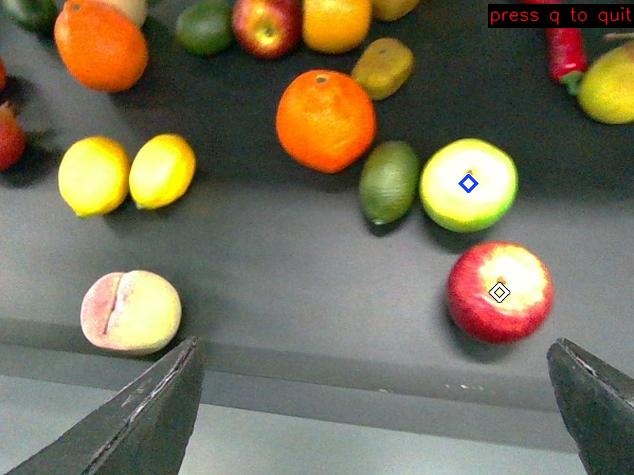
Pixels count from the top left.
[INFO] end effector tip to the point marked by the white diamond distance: 25.3 cm
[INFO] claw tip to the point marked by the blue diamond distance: 30.1 cm
